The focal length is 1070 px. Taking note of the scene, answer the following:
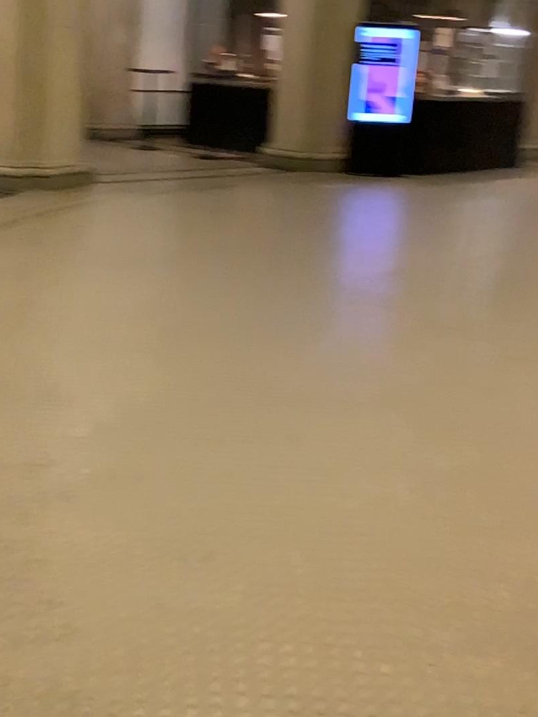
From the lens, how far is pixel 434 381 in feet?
15.7

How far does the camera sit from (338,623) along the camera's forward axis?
2742mm

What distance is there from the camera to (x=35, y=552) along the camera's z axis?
296cm

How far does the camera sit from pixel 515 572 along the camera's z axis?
10.1 ft

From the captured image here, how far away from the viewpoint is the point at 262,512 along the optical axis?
335 centimetres

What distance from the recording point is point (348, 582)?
2.95 meters

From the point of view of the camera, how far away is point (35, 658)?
8.09ft

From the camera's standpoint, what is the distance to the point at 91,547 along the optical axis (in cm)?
302

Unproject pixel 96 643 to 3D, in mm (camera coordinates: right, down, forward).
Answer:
(-409, 673, 2556)

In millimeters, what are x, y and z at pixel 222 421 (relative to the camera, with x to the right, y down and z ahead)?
(-178, 241, 4098)

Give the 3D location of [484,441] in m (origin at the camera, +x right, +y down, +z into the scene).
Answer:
(0.80, 0.31, 4.11)

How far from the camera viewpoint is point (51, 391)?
167 inches
